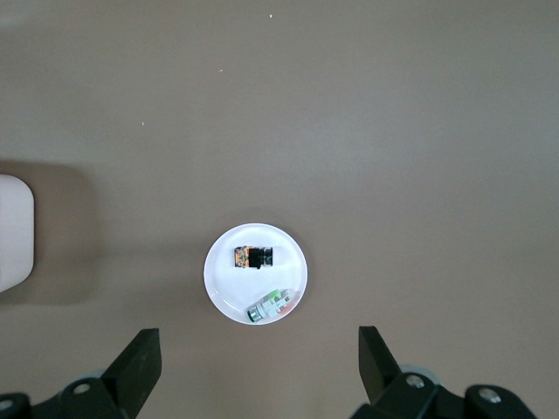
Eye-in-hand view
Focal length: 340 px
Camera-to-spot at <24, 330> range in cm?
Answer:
In camera coordinates, the spot at <24, 330> has a depth of 61.9 centimetres.
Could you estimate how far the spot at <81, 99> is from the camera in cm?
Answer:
The z-distance from the camera to the spot at <81, 99> is 59.1 centimetres.
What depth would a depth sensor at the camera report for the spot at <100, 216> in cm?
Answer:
The camera is separated from the spot at <100, 216> by 60.7 centimetres.
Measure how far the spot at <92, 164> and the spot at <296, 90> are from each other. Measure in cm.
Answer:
As the crow flies, the spot at <92, 164> to the spot at <296, 90> is 38.8 centimetres.
